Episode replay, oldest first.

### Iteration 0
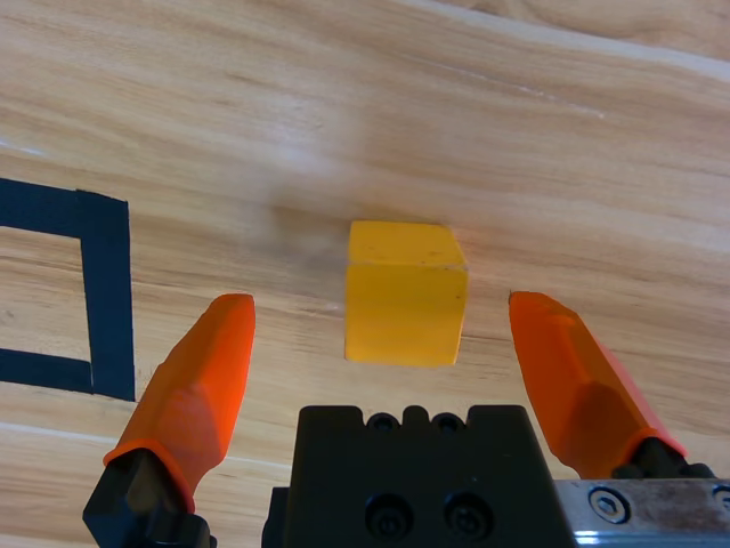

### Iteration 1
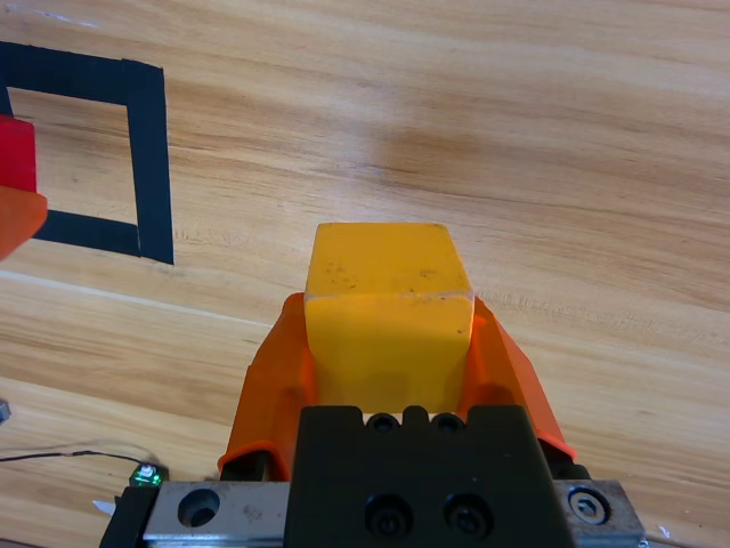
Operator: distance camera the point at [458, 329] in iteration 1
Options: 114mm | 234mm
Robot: 114mm
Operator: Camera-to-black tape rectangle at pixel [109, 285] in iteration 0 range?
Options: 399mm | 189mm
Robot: 189mm

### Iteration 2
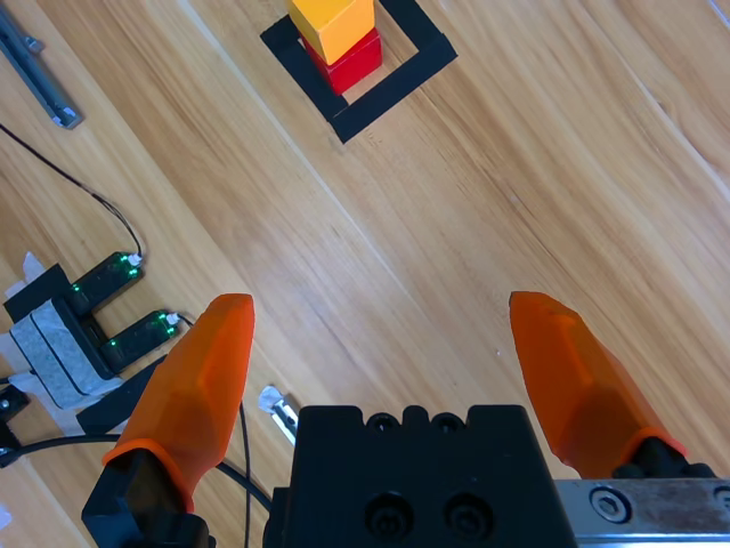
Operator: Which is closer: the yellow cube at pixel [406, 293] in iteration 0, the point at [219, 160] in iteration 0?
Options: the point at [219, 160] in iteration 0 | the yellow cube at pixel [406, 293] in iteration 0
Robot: the yellow cube at pixel [406, 293] in iteration 0
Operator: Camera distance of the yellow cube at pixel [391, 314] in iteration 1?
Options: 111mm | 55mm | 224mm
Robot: 111mm
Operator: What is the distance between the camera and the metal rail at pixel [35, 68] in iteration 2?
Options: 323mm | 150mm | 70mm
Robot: 323mm
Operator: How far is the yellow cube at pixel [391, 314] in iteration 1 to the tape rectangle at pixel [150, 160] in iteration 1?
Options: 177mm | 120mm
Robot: 177mm
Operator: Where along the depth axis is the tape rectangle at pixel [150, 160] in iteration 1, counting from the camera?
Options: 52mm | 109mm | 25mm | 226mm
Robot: 226mm
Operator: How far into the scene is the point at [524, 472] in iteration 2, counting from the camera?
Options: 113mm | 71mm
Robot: 71mm
